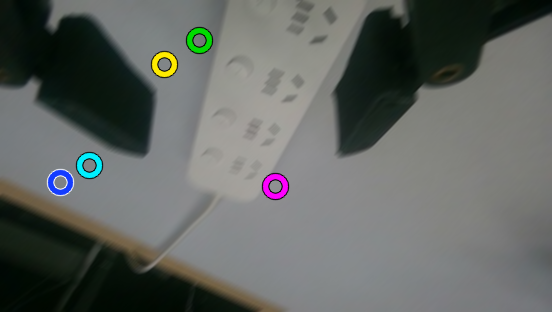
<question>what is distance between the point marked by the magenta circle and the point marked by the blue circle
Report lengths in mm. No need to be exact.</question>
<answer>259</answer>
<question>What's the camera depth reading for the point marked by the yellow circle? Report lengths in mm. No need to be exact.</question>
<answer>214</answer>
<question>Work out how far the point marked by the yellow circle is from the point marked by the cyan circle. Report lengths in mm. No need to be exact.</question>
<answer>173</answer>
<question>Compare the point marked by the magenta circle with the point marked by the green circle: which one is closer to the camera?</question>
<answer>point marked by the green circle</answer>
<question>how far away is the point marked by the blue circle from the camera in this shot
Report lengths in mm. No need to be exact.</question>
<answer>335</answer>
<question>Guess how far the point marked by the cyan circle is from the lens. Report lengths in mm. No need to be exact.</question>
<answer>308</answer>
